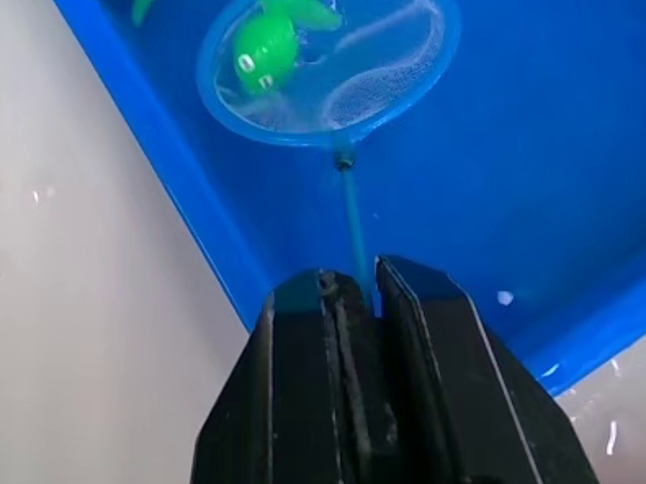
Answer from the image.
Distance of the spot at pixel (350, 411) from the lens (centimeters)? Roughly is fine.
6 cm.
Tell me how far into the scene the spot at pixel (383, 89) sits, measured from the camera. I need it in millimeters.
176 mm.
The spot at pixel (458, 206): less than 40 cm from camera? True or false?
True.
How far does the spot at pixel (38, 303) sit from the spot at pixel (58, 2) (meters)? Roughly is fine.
0.11 m.
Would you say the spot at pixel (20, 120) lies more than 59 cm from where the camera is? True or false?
False.
